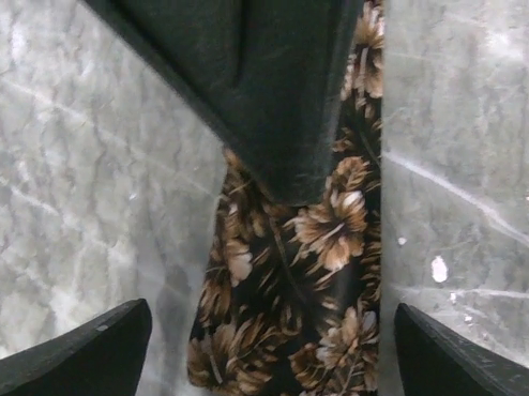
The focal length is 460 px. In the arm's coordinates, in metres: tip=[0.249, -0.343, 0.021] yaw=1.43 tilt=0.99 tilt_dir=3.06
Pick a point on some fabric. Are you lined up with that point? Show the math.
Fabric: pixel (283, 352)
Going straight down, the gripper lands at: (271, 314)
Offset right in the picture ≈ 0.007 m
Offset up in the picture ≈ -0.009 m
Picture right, in the arm's axes = (cos(yaw), sin(yaw)) = (cos(1.43), sin(1.43)) = (0.140, 0.990)
Picture up, in the arm's axes = (-sin(yaw), cos(yaw)) = (-0.990, 0.140)
Move = offset right × picture right + offset up × picture up = 0.007 × (0.140, 0.990) + (-0.009) × (-0.990, 0.140) = (0.010, 0.006) m
Target = tip + move = (0.249, -0.343) + (0.010, 0.006) = (0.259, -0.337) m
Distance to move = √(0.010² + 0.006²) = 0.012 m
Lined up (within 0.02 m)? 0.012 < 0.02, so yes
